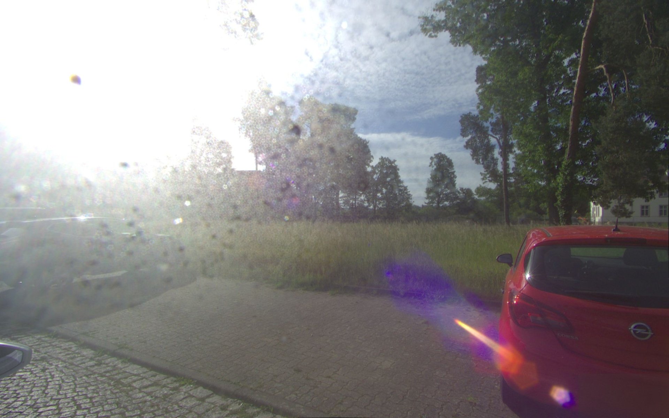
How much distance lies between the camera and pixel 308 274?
7.91 metres

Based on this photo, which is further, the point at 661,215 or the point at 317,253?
the point at 661,215

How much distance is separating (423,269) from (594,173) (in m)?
21.2

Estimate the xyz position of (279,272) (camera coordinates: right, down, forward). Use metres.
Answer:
(-1.39, 1.40, 8.67)

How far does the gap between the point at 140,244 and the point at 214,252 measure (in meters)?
2.13

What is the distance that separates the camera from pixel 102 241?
8143 millimetres

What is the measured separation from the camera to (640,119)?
17193mm

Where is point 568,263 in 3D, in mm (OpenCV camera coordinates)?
(1937, 385, 2839)

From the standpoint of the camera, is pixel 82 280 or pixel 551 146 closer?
pixel 82 280

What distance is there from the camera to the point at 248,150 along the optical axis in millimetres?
52234

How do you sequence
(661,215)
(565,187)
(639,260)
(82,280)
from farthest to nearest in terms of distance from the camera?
1. (661,215)
2. (565,187)
3. (82,280)
4. (639,260)

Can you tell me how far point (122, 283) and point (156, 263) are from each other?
1212 millimetres

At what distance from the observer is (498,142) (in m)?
41.1

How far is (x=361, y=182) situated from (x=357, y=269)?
43.1 m

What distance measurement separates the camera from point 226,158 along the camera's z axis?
68.8 metres

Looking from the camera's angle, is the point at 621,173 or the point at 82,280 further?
the point at 621,173

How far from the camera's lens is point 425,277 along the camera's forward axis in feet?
23.7

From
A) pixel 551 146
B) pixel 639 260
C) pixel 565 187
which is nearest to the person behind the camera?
pixel 639 260

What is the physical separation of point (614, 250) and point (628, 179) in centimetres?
1898

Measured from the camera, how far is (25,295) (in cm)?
703

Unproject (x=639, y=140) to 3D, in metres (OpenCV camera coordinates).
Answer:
(14.08, -3.30, 15.80)

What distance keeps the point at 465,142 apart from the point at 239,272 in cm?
4165

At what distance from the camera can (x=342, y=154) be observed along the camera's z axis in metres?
58.5
